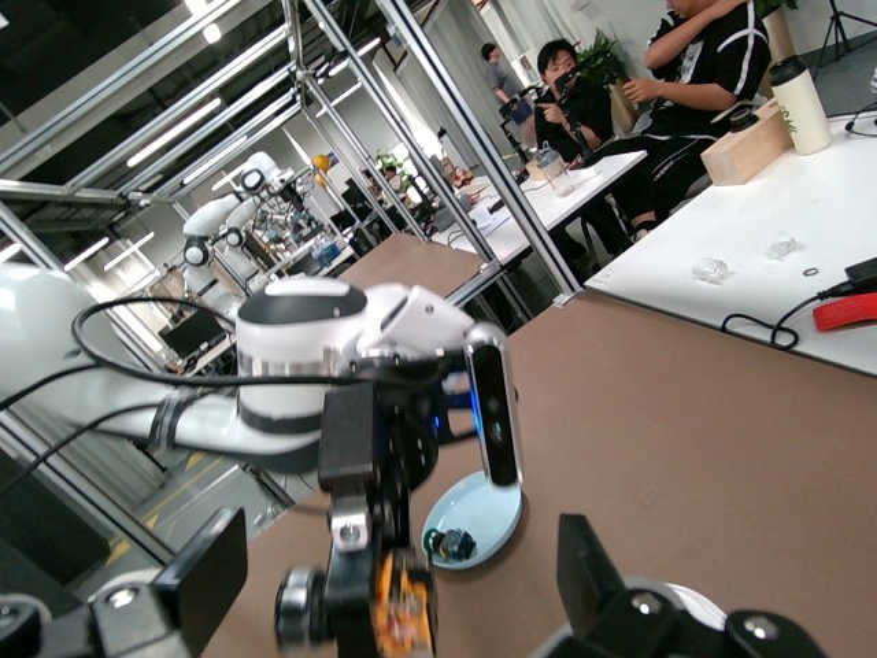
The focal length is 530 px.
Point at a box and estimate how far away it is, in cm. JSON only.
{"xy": [742, 154], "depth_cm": 121.6}
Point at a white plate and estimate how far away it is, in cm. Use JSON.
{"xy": [480, 507], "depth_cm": 87.0}
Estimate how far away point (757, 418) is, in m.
0.68
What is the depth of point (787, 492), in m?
0.58
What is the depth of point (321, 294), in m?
0.38
